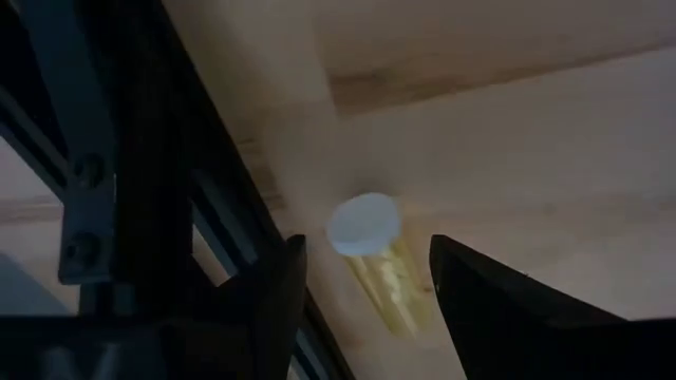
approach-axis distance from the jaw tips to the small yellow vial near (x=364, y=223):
0.022 m
